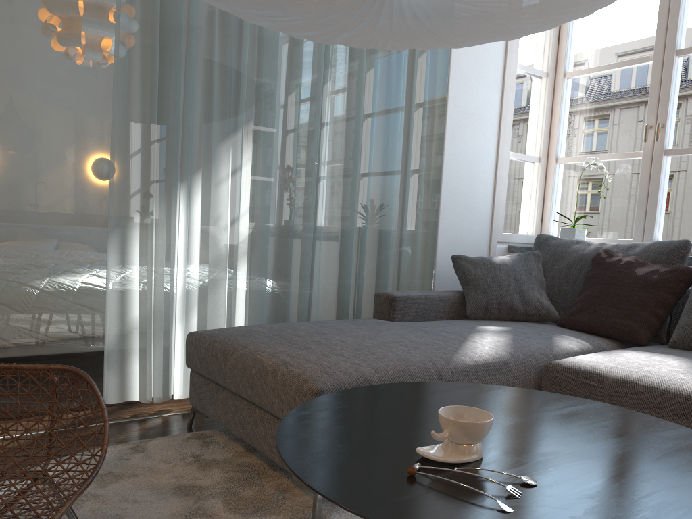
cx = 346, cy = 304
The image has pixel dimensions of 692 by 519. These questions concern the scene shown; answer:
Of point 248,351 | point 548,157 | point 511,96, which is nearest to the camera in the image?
point 248,351

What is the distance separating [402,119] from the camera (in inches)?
124

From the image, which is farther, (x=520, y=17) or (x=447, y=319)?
(x=447, y=319)

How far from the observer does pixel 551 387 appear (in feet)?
7.11

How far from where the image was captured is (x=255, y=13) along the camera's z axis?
1.78 meters

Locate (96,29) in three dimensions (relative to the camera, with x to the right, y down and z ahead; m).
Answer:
(-0.93, -1.03, 2.24)

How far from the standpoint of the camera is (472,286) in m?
3.01

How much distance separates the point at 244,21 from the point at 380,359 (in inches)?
64.5

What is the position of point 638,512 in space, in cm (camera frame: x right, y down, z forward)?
(40, 28, 81)

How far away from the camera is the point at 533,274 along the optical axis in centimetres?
307

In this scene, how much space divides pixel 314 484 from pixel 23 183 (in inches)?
73.3

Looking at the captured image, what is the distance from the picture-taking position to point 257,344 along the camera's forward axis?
82.7 inches

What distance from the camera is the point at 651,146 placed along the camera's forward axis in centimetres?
336

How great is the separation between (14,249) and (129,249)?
409 mm

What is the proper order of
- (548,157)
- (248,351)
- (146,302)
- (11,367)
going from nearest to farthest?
1. (11,367)
2. (248,351)
3. (146,302)
4. (548,157)

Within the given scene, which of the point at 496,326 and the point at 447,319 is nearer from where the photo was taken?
the point at 496,326

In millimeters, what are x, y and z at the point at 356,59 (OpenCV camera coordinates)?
(52, -1204, 2941)

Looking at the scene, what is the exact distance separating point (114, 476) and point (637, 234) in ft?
9.89

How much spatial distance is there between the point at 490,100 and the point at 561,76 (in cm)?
64

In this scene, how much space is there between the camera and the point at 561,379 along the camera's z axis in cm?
213

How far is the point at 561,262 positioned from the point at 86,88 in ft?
7.64

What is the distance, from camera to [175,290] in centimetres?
255
